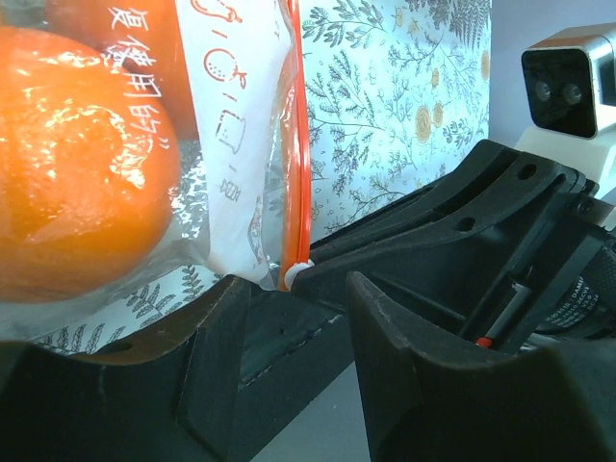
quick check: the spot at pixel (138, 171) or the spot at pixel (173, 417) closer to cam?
The spot at pixel (173, 417)
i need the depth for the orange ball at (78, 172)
Around 8.9 cm
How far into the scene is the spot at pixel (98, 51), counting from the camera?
Around 9.2 cm
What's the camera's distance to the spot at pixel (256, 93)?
Around 11.7 cm
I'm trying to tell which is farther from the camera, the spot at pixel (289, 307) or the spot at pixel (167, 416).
The spot at pixel (289, 307)
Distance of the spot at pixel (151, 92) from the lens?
Around 10.0 cm
